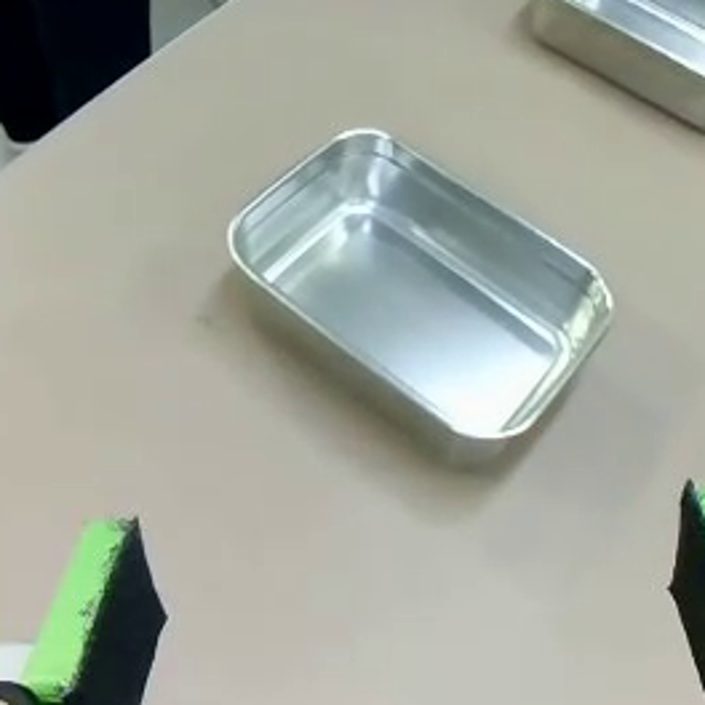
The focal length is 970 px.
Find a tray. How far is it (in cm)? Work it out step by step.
Position in the image: (436, 297)
Edge pixels: (286, 177), (559, 391)
Size in pixels = sqrt((559 - 286)^2 + (391 - 177)^2) = 347 px
Real size: about 18.7 cm
Depth = focal length * real size / size in pixels = 970 * 18.7 / 347 = 52.3 cm
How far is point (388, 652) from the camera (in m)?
0.42
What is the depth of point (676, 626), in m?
0.45
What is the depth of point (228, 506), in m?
0.46
